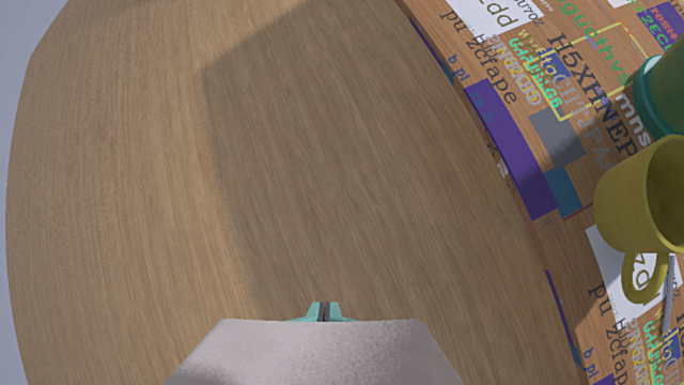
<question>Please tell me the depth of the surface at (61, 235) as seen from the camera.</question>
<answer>157.9 cm or so.</answer>
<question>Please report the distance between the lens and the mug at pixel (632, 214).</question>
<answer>That's 14.6 cm.</answer>
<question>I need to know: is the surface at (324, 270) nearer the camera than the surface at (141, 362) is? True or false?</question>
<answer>true</answer>
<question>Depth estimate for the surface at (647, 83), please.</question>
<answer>Looks like 18.2 cm.</answer>
